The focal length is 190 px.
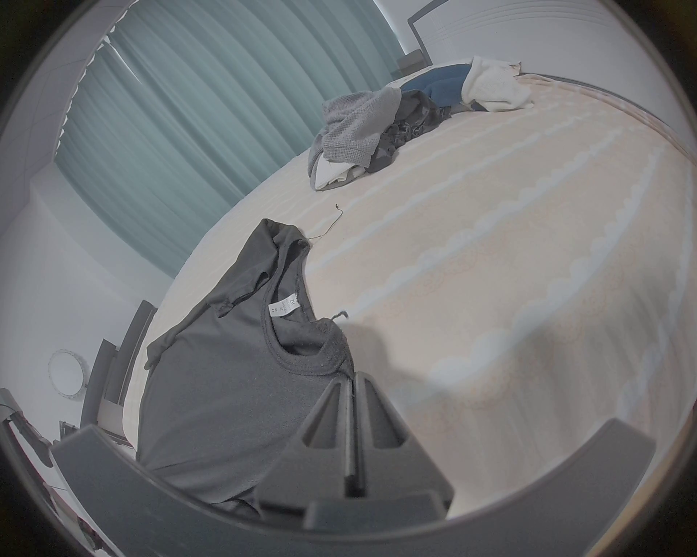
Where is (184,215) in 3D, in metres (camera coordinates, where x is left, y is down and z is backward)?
(1.577, -0.608, -1.407)

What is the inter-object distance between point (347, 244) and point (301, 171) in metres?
0.534

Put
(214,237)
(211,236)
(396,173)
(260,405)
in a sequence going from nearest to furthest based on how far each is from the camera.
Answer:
(260,405)
(396,173)
(214,237)
(211,236)

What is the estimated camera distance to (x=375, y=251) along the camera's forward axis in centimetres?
17.6

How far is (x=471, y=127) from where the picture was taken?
0.751ft

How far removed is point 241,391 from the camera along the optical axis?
142 mm

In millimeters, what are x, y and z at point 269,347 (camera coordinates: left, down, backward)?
(69, 60, -152)

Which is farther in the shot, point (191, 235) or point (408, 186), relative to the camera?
point (191, 235)

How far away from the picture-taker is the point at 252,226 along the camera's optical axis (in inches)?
18.61

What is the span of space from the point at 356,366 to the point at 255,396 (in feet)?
0.303

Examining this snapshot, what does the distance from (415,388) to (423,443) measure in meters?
0.031

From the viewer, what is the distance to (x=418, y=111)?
27.7 cm

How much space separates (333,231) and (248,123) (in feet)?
4.910

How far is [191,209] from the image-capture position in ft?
4.518

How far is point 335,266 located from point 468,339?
0.453 feet

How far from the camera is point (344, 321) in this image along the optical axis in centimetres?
14.8

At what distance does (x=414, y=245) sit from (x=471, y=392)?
117mm

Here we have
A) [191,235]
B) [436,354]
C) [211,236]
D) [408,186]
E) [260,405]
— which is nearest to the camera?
[436,354]

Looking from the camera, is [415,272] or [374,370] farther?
[415,272]

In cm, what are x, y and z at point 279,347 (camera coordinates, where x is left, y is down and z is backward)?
(5.7, 5.6, -14.5)

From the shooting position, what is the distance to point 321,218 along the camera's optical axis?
0.275 metres

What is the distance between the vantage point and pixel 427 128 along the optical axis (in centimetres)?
29.0
